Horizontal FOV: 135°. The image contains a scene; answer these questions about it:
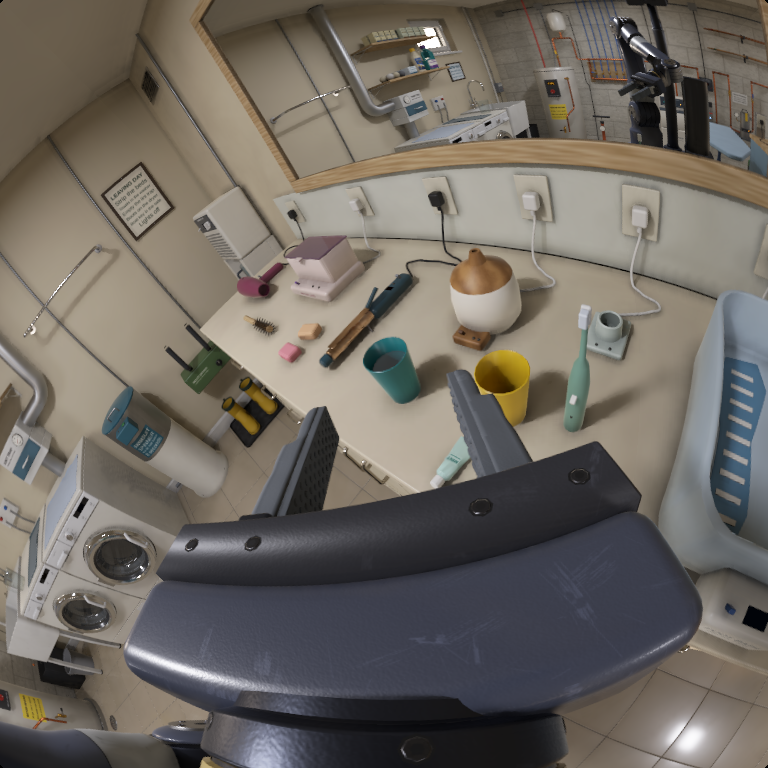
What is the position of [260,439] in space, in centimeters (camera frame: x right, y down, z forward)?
(-79.3, 35.6, 197.3)

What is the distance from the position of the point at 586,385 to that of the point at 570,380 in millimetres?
20

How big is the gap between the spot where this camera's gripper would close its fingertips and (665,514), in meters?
0.355

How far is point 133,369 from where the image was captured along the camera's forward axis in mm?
1574

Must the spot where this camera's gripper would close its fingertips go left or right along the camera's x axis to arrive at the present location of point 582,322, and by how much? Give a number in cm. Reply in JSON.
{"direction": "right", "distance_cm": 17.4}

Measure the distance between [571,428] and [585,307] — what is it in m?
0.200

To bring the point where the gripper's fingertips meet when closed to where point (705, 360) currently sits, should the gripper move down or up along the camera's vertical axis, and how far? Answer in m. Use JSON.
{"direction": "up", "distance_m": 0.042}

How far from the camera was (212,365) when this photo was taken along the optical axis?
5.962ft

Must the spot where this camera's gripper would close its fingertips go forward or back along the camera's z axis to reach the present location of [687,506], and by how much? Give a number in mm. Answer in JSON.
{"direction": "forward", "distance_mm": 44}

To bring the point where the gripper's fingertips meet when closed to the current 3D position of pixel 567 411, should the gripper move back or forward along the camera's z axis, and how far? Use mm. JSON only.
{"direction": "forward", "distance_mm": 211}

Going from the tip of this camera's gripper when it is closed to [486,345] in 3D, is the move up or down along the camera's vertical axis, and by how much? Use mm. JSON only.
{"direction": "up", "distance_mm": 78}

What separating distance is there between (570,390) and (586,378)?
3.0cm

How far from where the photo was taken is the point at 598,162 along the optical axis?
375 millimetres

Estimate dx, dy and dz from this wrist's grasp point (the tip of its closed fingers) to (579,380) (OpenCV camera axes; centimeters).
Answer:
(21.0, -1.5, 15.6)

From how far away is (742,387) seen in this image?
0.858 feet

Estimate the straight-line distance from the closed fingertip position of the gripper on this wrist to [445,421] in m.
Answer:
0.345

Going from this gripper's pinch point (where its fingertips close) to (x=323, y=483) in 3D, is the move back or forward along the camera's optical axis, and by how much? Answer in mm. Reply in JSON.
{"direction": "back", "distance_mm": 30}

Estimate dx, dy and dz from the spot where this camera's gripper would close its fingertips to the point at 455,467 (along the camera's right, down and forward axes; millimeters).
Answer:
(93, 101, 264)

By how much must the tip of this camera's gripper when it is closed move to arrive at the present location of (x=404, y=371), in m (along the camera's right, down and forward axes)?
(0.027, -0.030, 0.323)

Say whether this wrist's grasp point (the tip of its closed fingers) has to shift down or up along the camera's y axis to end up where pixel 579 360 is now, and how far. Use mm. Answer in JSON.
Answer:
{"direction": "up", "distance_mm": 36}
